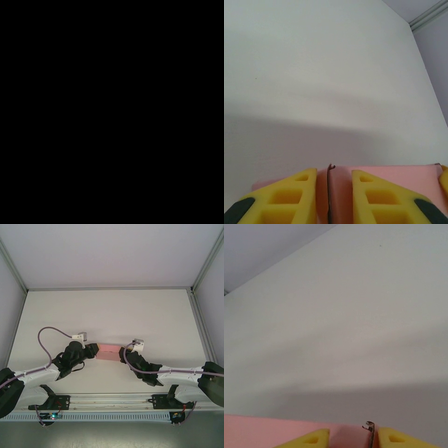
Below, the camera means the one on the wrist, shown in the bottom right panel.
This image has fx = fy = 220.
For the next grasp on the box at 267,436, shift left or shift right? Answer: left
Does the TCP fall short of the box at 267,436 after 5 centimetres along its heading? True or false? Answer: false
